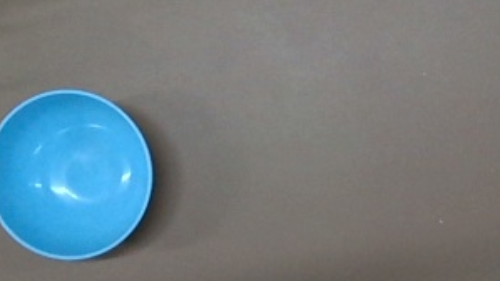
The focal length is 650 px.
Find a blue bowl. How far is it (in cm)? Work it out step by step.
Location: (69, 164)
Edge pixels: (68, 91), (68, 260)
Size in pixels = 260 - 91 = 169 px
Physical size: about 13.5 cm
Distance from the camera = focal length * physical size / size in pixels = 650 * 13.5 / 169 = 51.9 cm
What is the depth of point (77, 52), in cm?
55.7
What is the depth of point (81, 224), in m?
0.544
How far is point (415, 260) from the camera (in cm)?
55.1
